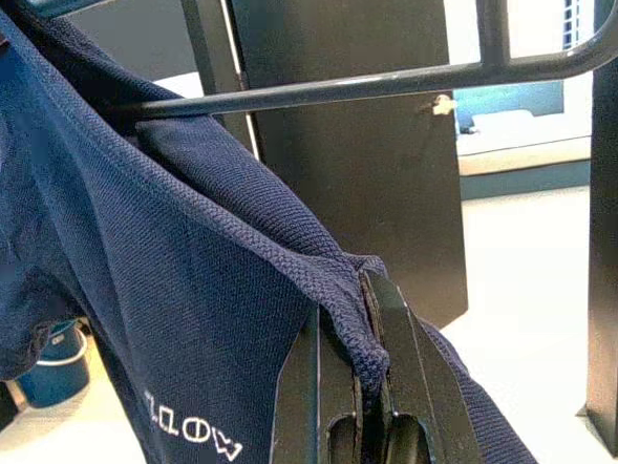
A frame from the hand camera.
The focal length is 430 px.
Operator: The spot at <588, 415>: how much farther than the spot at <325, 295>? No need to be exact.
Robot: 91 cm
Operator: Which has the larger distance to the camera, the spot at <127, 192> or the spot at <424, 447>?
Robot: The spot at <127, 192>
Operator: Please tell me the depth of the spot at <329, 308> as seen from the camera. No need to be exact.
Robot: 8 cm
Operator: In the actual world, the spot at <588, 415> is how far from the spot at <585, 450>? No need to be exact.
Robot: 9 cm
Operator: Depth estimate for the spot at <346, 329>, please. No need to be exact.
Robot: 8 cm
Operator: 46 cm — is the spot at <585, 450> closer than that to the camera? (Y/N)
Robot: N
